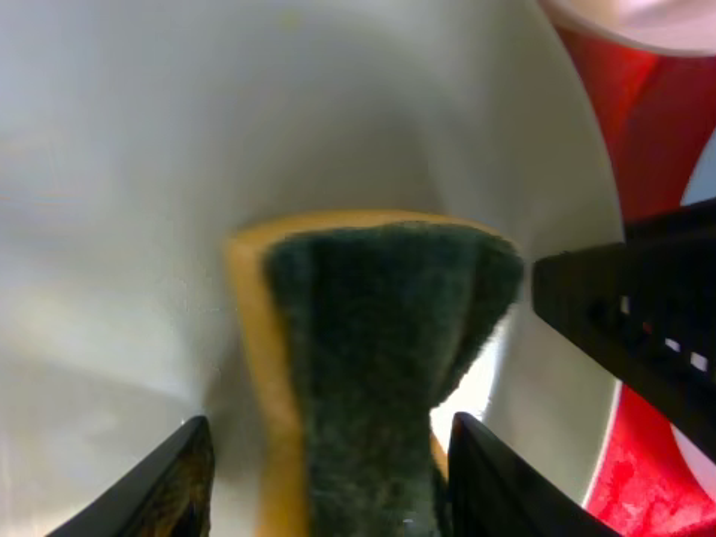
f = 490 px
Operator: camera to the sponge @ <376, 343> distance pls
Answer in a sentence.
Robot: By my estimate, the sponge @ <376, 343> is 7.8 cm from the camera.
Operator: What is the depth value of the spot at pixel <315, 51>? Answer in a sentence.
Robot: The spot at pixel <315, 51> is at a depth of 10.0 cm.
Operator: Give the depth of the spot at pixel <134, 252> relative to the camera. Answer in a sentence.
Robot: By my estimate, the spot at pixel <134, 252> is 9.0 cm from the camera.
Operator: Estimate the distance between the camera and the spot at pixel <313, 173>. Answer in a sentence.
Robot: The range from the camera to the spot at pixel <313, 173> is 10.2 cm.
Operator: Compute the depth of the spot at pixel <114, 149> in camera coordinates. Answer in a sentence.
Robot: The distance between the lens and the spot at pixel <114, 149> is 8.6 cm.
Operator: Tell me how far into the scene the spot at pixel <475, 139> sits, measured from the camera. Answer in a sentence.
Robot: By my estimate, the spot at pixel <475, 139> is 11.6 cm from the camera.
